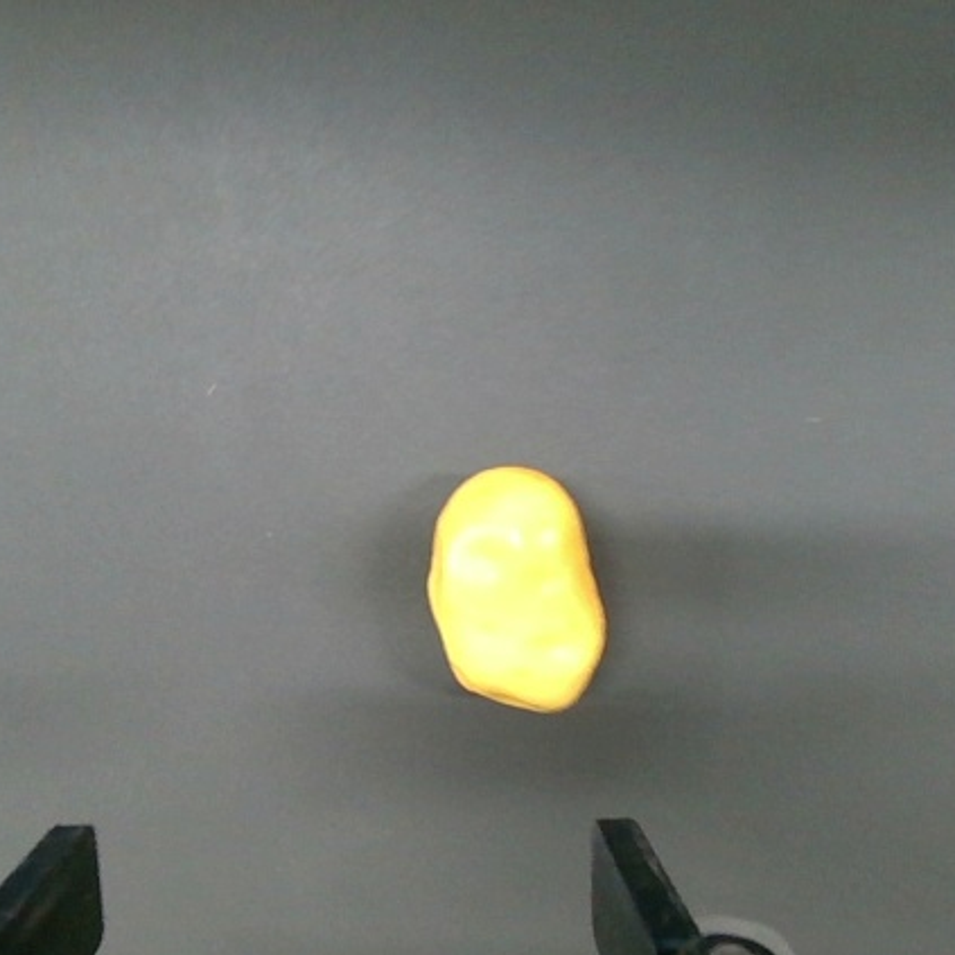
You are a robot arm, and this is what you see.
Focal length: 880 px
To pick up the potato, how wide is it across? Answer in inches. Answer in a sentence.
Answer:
The real-world width of the potato is close to 2.5 inches.
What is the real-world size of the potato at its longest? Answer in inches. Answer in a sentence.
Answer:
Based on the photo, the length of the potato is estimated at 3.7 inches.
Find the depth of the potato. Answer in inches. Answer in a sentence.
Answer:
The depth of the potato is 12.6 inches.
